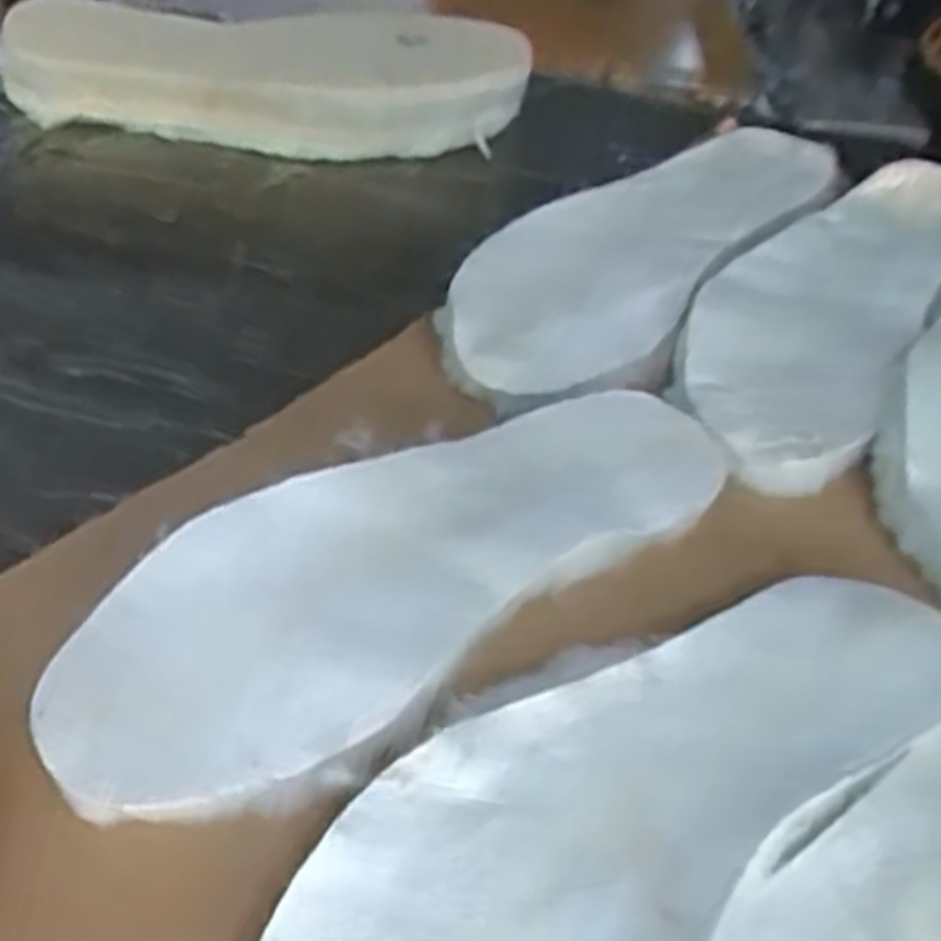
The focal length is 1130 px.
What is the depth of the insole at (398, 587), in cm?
35.5
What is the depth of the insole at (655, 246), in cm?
50.8
